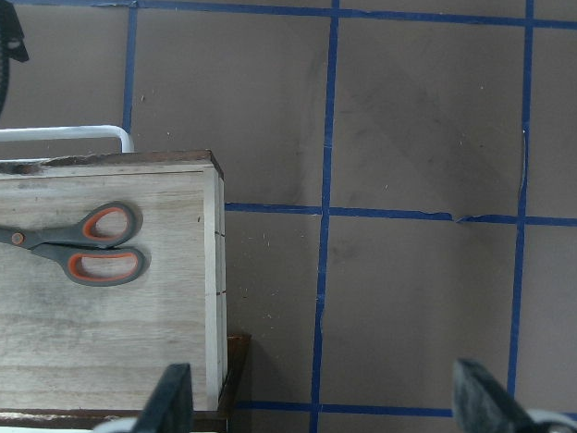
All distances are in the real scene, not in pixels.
1. What is the distance between the point at [294, 273] and the point at [69, 45], measured point to point? A rough figure will do.
15 in
2. Which is farther from the spot the photo was taken from, the point at [69, 45] or the point at [129, 216]?
The point at [69, 45]
3. Estimate depth: the point at [294, 273]. A rough figure will do.
21 in
